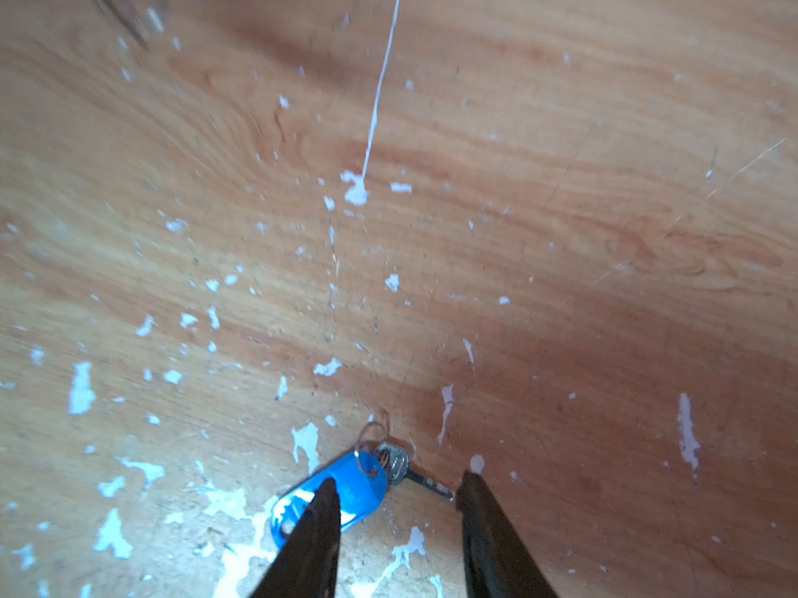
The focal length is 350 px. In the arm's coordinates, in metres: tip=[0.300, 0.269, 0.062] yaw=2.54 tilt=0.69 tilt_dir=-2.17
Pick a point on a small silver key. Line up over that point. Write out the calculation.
Small silver key: at (394, 456)
Going straight down, the gripper lands at: (398, 455)
Offset right in the image ≈ -0.001 m
Offset up in the image ≈ 0.000 m
Image right, in the arm's axes = (cos(yaw), sin(yaw)) = (cos(2.54), sin(2.54)) = (-0.824, 0.566)
Image up, in the arm's axes = (-sin(yaw), cos(yaw)) = (-0.566, -0.824)
Move = offset right × image right + offset up × image up = -0.001 × (-0.824, 0.566) + 0.000 × (-0.566, -0.824) = (0.001, -0.001) m
Target = tip + move = (0.300, 0.269) + (0.001, -0.001) = (0.301, 0.268) m
Distance to move = √(0.001² + (-0.001)²) = 0.001 m
Lined up before moving (within 0.02 m)? 0.001 < 0.02, so yes
